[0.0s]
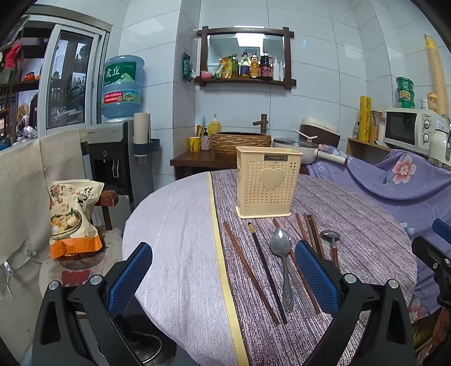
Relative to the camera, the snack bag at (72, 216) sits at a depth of 34.1 centimetres.
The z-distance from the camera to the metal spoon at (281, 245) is 27.5 centimetres.
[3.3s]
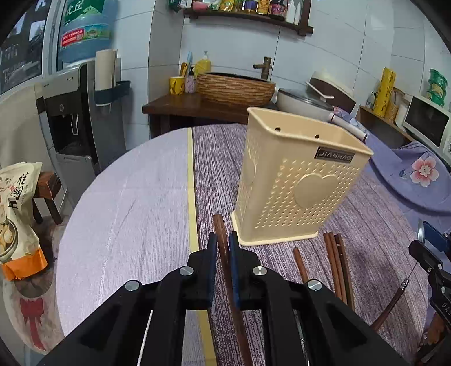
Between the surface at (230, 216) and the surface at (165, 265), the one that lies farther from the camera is the surface at (230, 216).
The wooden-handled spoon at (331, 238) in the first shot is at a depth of 31.3 centimetres.
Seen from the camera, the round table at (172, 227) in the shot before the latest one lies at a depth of 35.2 centimetres.
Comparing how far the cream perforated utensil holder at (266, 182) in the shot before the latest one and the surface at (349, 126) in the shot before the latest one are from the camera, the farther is the surface at (349, 126) in the shot before the latest one.
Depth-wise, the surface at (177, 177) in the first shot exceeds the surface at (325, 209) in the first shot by 68.1 centimetres.
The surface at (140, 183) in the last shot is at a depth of 28.4 centimetres.
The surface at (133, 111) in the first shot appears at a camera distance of 88.8 centimetres.
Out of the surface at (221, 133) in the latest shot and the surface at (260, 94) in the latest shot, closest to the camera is the surface at (221, 133) in the latest shot.
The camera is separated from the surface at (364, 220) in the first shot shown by 36.8 centimetres.
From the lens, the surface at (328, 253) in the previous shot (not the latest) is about 27.1 centimetres away.
